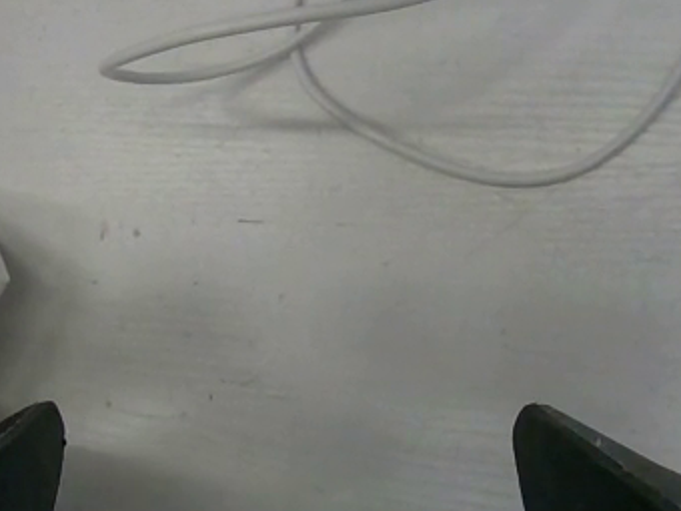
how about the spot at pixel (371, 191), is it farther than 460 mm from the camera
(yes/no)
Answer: no
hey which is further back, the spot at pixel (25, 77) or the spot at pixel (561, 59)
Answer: the spot at pixel (25, 77)
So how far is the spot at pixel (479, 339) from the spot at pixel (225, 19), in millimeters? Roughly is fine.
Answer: about 144 mm
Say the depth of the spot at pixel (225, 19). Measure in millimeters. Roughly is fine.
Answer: about 288 mm
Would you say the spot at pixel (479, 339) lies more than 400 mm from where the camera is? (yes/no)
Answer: no
